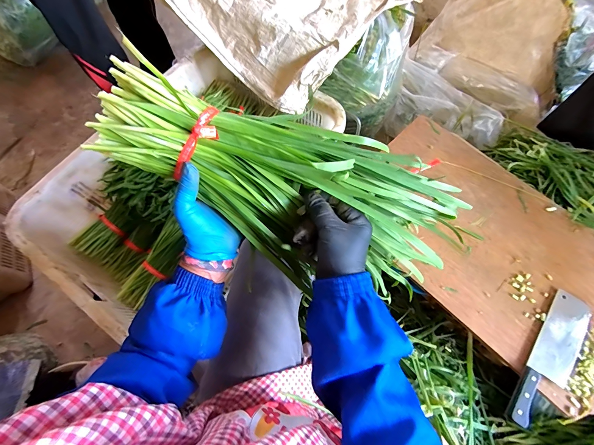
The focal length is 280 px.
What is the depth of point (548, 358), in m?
0.510
